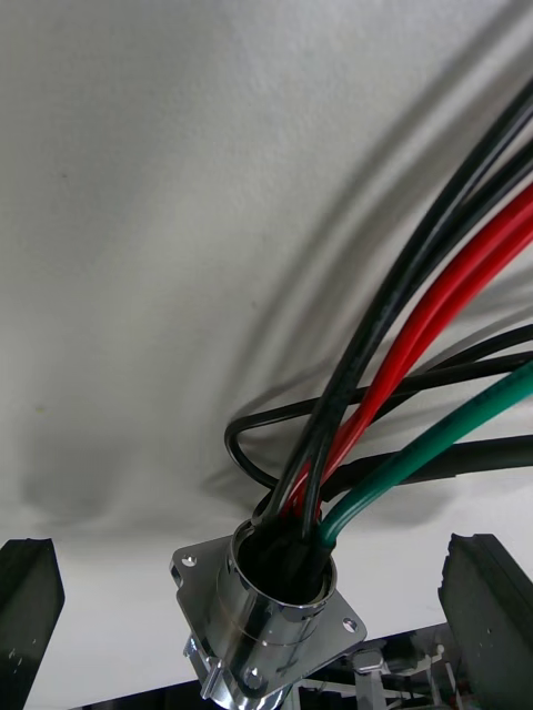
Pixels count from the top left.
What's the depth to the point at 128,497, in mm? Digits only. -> 89
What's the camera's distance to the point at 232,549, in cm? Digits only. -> 8.0
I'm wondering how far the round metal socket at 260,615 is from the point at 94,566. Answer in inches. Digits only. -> 2.3
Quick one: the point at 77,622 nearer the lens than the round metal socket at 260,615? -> no
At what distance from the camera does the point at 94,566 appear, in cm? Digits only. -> 11.1
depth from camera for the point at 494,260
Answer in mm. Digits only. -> 46
